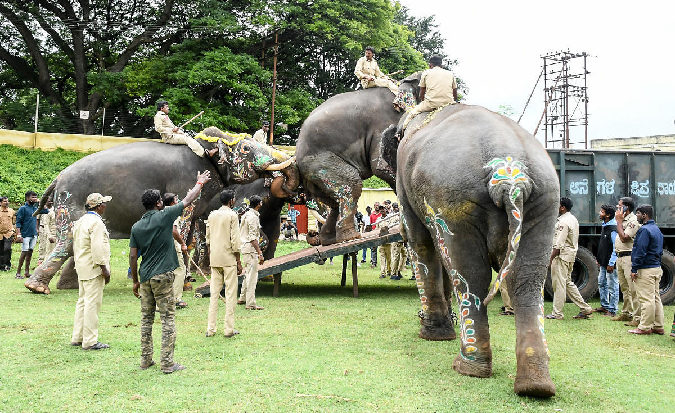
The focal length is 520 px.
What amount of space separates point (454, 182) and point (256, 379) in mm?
2372

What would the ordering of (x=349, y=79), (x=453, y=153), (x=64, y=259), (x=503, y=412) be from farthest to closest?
1. (x=349, y=79)
2. (x=64, y=259)
3. (x=453, y=153)
4. (x=503, y=412)

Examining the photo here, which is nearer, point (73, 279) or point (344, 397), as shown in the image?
point (344, 397)

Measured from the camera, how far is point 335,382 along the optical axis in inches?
171

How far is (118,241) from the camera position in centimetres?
1659

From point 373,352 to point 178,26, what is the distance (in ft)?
83.3

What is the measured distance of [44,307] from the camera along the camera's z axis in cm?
748

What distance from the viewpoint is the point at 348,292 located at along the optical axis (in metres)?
9.77

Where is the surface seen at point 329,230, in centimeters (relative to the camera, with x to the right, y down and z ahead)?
(-16, 45, 993)

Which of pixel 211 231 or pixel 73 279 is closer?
pixel 211 231

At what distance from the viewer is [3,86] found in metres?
28.2

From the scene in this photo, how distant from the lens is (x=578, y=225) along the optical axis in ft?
25.4

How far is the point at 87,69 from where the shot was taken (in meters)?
27.2

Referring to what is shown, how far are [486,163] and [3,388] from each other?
434 centimetres

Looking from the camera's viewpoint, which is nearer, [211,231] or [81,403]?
[81,403]

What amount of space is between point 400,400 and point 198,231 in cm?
891

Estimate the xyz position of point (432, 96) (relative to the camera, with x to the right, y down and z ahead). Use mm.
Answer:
(1080, -1256, 5898)

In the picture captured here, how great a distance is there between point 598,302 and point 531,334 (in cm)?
597

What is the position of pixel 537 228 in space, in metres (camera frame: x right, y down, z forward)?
(1.64, 0.18, 4.24)

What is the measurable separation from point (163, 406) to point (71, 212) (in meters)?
6.00

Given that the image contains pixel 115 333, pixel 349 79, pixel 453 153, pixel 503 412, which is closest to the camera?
pixel 503 412

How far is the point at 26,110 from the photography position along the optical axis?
83.2ft

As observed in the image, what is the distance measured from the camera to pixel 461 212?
4.29m
